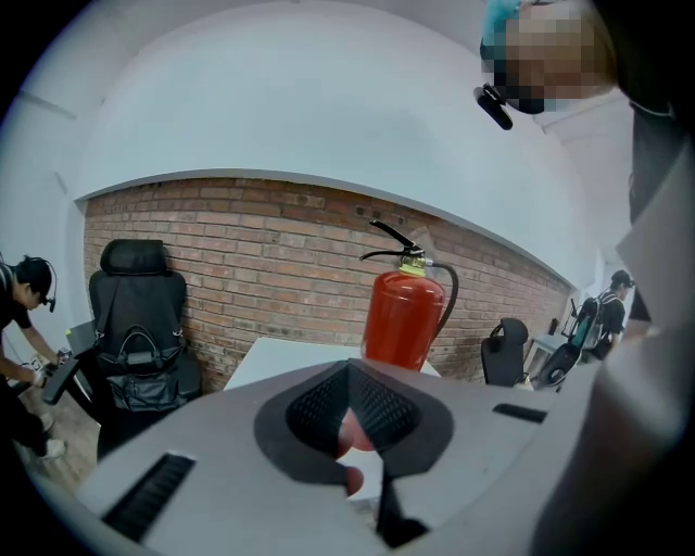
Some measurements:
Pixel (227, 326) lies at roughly 679mm from the camera.
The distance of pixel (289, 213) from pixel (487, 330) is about 1420mm.
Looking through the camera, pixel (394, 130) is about 504mm away.
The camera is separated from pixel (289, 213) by 647mm.
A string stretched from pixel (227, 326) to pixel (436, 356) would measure 1167mm.
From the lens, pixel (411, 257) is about 275mm away.
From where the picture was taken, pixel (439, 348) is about 865mm away.
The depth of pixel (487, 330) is 918mm.
